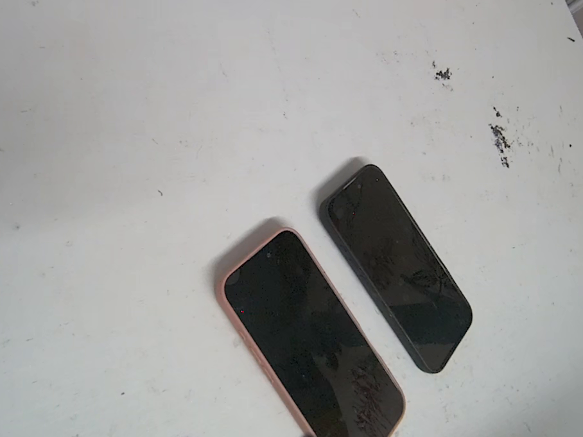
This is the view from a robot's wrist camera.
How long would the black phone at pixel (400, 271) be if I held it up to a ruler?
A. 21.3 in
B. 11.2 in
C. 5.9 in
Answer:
C. 5.9 in
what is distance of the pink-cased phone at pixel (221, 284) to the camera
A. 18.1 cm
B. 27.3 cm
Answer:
B. 27.3 cm
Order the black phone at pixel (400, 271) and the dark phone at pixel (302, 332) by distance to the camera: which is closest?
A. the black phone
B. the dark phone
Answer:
B. the dark phone
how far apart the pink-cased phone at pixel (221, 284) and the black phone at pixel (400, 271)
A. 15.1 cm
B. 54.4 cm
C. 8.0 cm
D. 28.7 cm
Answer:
A. 15.1 cm
